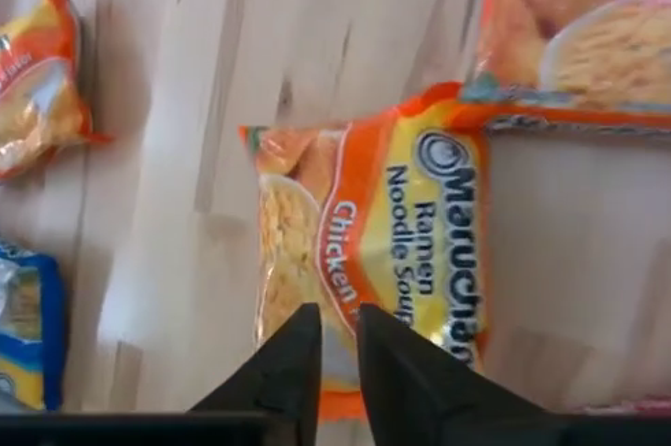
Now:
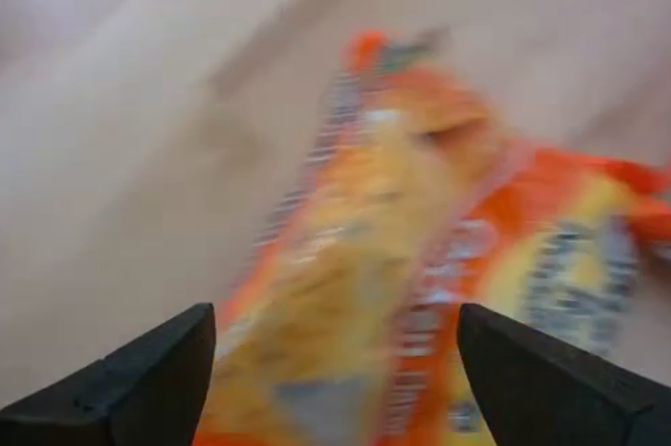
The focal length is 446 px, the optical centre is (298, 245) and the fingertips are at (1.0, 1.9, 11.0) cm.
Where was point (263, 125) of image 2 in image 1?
[231, 212]
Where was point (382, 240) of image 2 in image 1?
[293, 249]
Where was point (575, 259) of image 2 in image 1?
[412, 184]
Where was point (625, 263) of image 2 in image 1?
[453, 160]
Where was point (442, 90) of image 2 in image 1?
[286, 139]
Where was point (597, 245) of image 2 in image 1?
[422, 165]
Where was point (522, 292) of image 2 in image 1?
[388, 227]
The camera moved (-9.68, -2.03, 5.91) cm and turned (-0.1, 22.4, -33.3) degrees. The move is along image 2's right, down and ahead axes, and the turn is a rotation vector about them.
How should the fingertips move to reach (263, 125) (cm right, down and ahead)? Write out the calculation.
In image 1: (231, 212)
Lens distortion: small
Without the rotation = (231, 212) rotated by (0.1, -22.4, 33.3) degrees = (78, 117)
Shift in x = 78 - 263 = -185 px
Pixels from centre = 78 - 298 = -220 px
Depth = (focal length × move right - pixels from centre × move ahead) / shift = (446 × (-9.68) - (-220) × 5.91) / (-185) = (-4317.28 - (-1300.2)) / (-185) = -3017.08 / (-185) = 16.3 cm
Right of the camera = (x - centre x) × depth / focal length = (263 - 298) × 16.3 / 446 = -1.3 cm
Down from the camera = (y - centre y) × depth / focal length = (125 - 245) × 16.3 / 446 = -4.4 cm
From the fingertips = (right, down, depth) - fingertips = (-1.3, -4.4, 16.3) - (1.0, 1.9, 11.0) = (-2.3, -6.3, 5.3) cm
Would closing now pinch that exact spot? no
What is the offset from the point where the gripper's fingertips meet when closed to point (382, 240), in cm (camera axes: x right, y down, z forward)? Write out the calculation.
In image 1: (293, 249)
Lens distortion: small
Without the rotation = (293, 249) rotated by (0.1, -22.4, 33.3) degrees = (118, 192)
Shift in x = 118 - 382 = -264 px
Pixels from centre = 118 - 298 = -180 px
Depth = (focal length × move right - pixels from centre × move ahead) / shift = (446 × (-9.68) - (-180) × 5.91) / (-264) = (-4317.28 - (-1063.8)) / (-264) = -3253.48 / (-264) = 12.3 cm
Right of the camera = (x - centre x) × depth / focal length = (382 - 298) × 12.3 / 446 = 2.3 cm
Down from the camera = (y - centre y) × depth / focal length = (240 - 245) × 12.3 / 446 = -0.1 cm
From the fingertips = (right, down, depth) - fingertips = (2.3, -0.1, 12.3) - (1.0, 1.9, 11.0) = (1.3, -2.0, 1.3) cm
Would closing now pinch that exact spot? no
